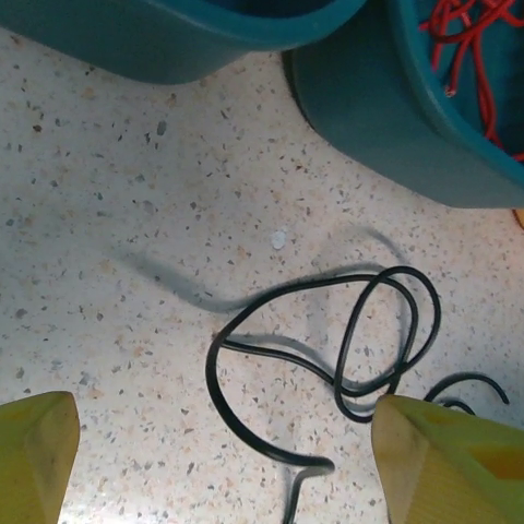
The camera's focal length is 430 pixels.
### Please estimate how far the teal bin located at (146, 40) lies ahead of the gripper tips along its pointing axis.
4.5cm

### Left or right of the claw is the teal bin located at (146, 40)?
Left

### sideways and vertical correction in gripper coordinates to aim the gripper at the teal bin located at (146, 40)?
1.9cm left, 7.4cm up

